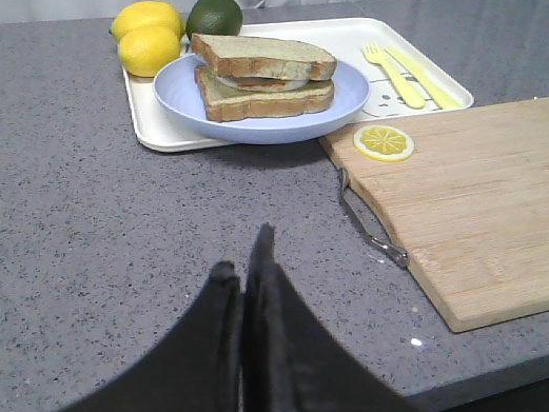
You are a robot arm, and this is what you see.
Guess how far the surface at 500,39 is from the lens. In cm, please. -> 75.7 cm
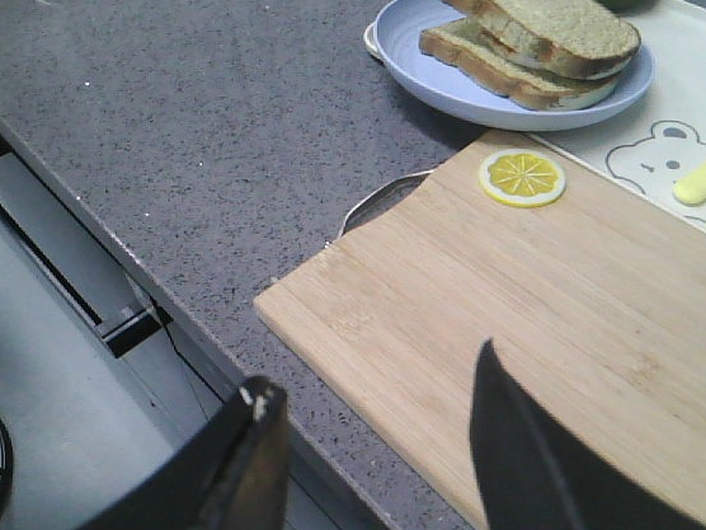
Guess how far the surface at 166,261 is from the lens. In cm, please. -> 41.3 cm
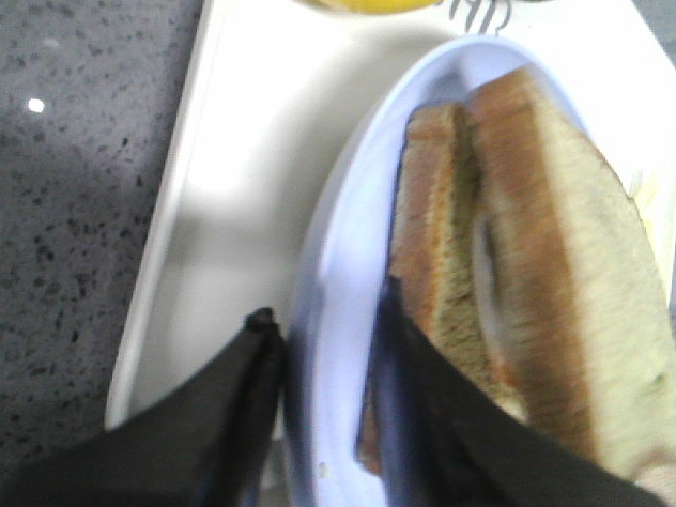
Guess how far the surface at 388,311 is from the lens. In cm, please. -> 12.0 cm
